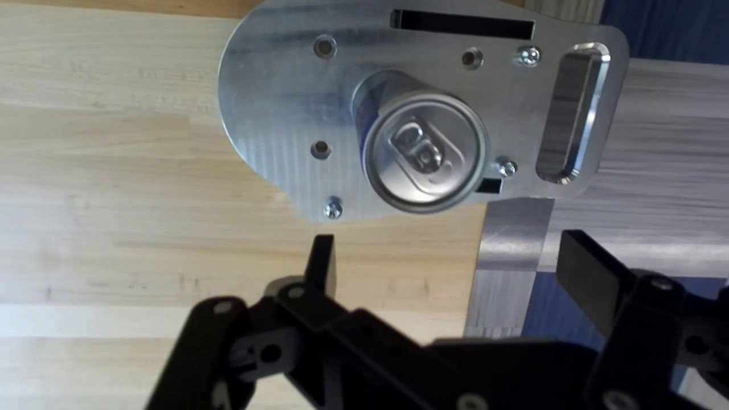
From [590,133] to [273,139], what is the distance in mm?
237

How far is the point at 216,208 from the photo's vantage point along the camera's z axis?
1.100 ft

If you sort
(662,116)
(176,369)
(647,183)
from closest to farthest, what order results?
(176,369)
(662,116)
(647,183)

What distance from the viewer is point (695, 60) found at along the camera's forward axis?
1.05 m

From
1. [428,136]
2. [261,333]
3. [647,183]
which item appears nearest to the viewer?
[261,333]

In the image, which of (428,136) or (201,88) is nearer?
(428,136)

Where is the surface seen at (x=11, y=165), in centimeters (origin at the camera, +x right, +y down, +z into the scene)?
(-26.6, -3.1, 31.2)

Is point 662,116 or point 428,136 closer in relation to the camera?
point 428,136

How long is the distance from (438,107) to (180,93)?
0.20m

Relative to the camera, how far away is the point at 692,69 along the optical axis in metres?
1.07

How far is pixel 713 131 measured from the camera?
3.740 feet

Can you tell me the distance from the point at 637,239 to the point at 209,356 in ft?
4.73

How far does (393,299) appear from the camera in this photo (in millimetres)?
378

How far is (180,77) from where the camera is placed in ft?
0.97

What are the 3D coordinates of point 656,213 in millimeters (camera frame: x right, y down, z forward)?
(846, 19, 1226)

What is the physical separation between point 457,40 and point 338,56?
84 mm

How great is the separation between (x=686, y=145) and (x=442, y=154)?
1.27 meters

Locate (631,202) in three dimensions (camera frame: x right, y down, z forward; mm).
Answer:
(763, -13, 1208)

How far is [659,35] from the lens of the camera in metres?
1.02

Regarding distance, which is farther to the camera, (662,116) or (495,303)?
(495,303)

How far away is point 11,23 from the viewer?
0.28 m

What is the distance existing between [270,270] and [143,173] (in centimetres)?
12.5

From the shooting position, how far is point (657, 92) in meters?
1.09
